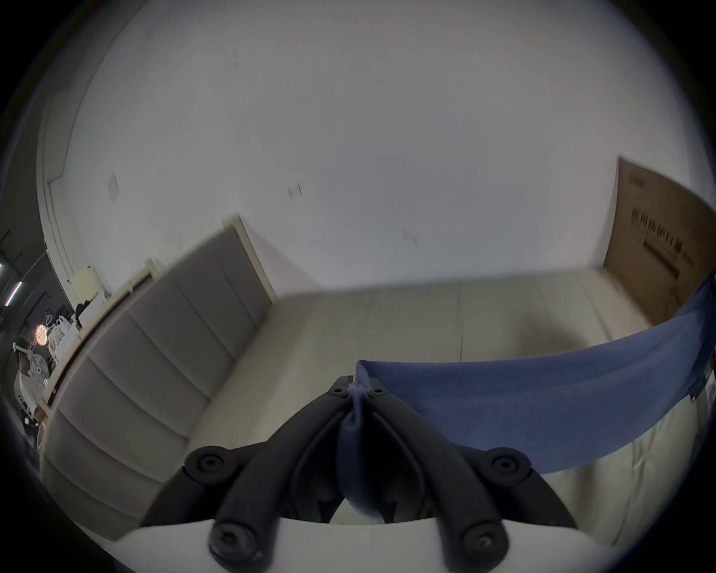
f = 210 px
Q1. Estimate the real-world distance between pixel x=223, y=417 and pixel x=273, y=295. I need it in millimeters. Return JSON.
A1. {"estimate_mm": 525}

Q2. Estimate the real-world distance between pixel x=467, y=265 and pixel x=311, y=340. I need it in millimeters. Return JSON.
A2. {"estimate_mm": 552}

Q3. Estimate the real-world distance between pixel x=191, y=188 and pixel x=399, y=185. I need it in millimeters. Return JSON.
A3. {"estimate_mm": 787}

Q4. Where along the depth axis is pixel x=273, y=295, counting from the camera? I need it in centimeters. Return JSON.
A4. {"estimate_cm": 83.4}

